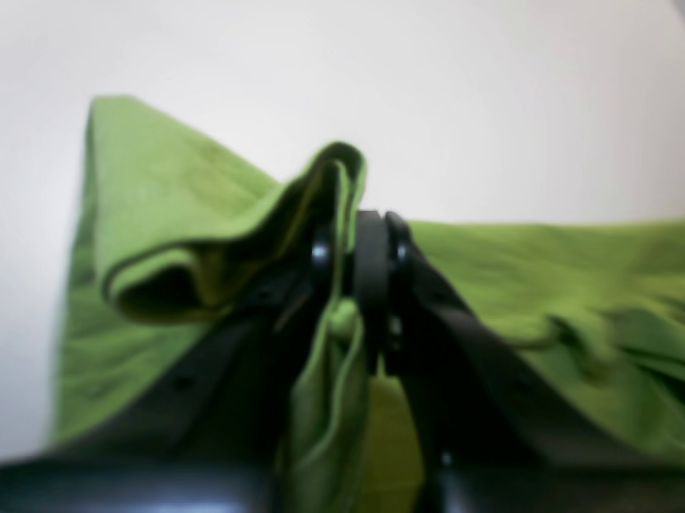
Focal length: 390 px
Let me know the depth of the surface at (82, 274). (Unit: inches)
It's about 7.6 inches away.
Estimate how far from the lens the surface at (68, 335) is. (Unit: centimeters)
The surface at (68, 335) sits about 17.5 centimeters away.
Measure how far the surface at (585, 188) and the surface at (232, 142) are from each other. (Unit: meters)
0.241 meters or so.
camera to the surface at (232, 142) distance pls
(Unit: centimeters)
Roughly 23.6 centimeters from the viewpoint.
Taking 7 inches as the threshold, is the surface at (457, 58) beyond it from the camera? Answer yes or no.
yes
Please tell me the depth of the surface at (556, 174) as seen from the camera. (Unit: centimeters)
It's 26.9 centimeters away.
